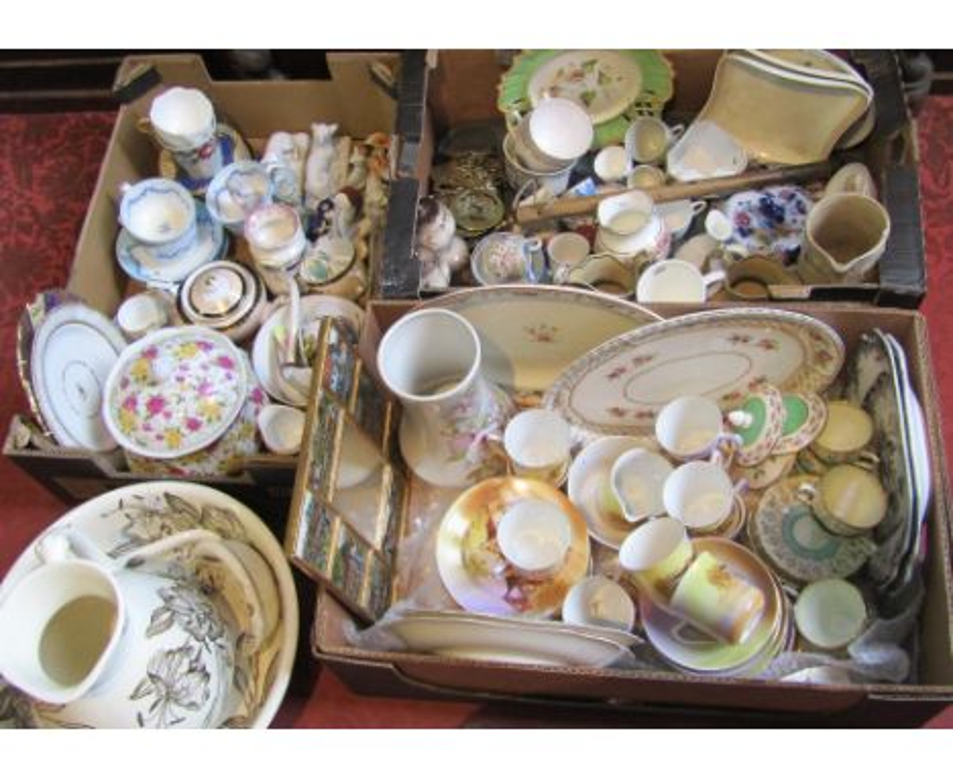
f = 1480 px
Q1. Please work out how wide the tall ceramic vase seen at x=444, y=400 is. In m, please. Format: JSON
A1. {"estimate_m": 0.09}

Q2. How long is the green bordered plate seen at x=591, y=84 from one end to the other? In m, please. Format: JSON
A2. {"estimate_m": 0.19}

Q3. longest dimension the decorative plate seen at x=695, y=365
In m, please. Format: JSON
A3. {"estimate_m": 0.29}

Q4. I'm trying to tell which is farther from the camera, the tall ceramic vase seen at x=444, y=400 or the green bordered plate seen at x=591, y=84. Format: JSON
A4. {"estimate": "green bordered plate"}

